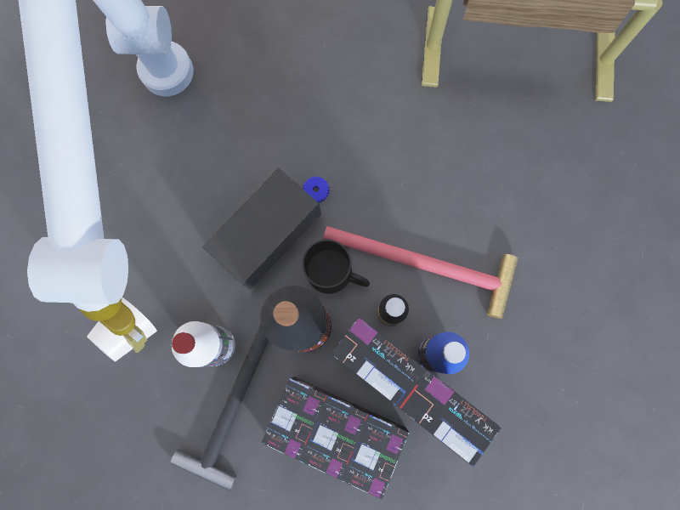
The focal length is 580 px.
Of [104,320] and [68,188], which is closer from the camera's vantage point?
[68,188]

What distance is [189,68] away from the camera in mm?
1083

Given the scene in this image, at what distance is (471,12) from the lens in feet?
3.131

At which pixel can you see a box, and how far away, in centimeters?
(416,392), 66.0 centimeters

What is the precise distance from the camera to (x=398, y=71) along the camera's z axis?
109.8 cm

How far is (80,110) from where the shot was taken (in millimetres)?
650

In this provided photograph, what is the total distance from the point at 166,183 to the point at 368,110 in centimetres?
40.1

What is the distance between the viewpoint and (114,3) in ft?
2.742

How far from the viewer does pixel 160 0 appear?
1138mm

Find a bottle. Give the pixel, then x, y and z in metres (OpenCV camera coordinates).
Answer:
[444,353], at (0.147, 0.138, 0.816)

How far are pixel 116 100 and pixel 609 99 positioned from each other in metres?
0.923

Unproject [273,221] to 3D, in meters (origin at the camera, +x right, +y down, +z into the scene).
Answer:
(-0.113, -0.057, 0.976)

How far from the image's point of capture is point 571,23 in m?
0.954

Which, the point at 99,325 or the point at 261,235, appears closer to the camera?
the point at 99,325

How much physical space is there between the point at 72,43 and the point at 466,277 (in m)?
0.685

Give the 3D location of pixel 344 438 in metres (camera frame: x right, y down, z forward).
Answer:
(0.007, 0.289, 0.913)

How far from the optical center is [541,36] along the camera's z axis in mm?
1103

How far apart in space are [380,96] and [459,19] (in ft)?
0.717

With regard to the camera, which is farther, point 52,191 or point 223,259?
point 223,259
